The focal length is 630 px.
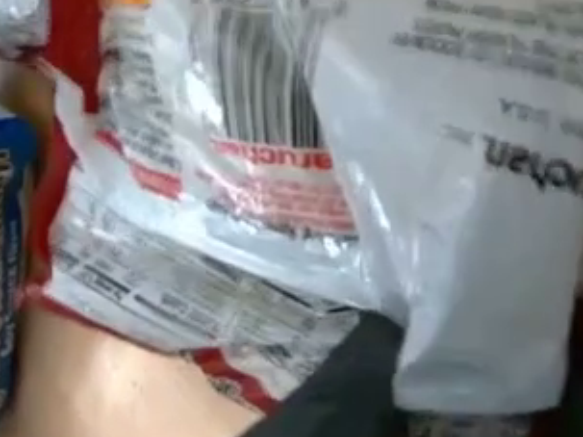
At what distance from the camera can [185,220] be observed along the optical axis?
0.399ft

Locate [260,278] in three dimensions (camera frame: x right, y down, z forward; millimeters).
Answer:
(-5, 11, 114)

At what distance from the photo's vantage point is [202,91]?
0.11m

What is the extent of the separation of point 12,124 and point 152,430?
0.11 metres

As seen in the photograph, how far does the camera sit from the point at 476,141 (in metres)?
0.07

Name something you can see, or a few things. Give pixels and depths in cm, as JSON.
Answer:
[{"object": "red-and-white Maruchan packet", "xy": [410, 131], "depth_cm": 7.9}]

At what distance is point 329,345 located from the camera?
0.361ft

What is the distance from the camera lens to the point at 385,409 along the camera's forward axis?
68 millimetres

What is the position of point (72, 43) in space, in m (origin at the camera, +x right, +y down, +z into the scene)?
(-0.049, -0.040, 0.152)

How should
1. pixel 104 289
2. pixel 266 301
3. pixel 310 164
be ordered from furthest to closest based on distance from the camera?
pixel 104 289 → pixel 266 301 → pixel 310 164

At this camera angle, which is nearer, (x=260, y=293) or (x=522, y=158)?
(x=522, y=158)

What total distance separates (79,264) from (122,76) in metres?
0.04

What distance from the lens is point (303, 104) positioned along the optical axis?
3.71 inches

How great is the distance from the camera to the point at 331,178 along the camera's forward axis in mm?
94

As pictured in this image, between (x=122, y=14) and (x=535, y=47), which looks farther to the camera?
(x=122, y=14)

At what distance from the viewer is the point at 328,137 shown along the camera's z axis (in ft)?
0.29
